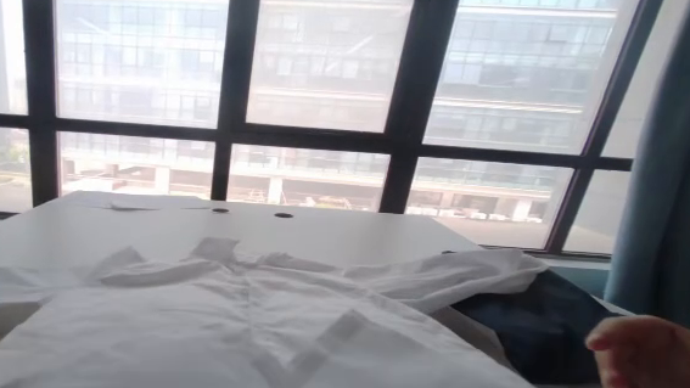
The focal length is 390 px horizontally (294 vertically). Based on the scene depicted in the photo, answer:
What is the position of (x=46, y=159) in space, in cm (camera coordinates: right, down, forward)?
(-140.7, -21.8, 157.1)

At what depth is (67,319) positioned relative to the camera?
1.185ft

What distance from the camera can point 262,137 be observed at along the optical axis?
1.633 meters

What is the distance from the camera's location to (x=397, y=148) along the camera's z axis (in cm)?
178.4

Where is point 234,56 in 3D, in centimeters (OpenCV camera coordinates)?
(-45.2, -75.6, 152.8)

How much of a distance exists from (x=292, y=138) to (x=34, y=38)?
1.224 m

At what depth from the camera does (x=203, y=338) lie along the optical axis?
27.6cm

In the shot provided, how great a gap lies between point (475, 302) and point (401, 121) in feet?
4.353

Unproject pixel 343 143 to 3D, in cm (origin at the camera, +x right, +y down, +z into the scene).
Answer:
(-1.7, -30.0, 176.0)

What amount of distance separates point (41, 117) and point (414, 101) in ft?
5.522

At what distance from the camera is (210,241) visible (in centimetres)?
74.3

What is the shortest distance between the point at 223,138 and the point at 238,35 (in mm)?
548

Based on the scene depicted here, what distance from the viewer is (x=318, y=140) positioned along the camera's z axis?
1696 mm

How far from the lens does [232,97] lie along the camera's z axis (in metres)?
1.548

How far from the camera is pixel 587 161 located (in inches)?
89.82

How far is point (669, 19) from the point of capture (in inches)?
83.02
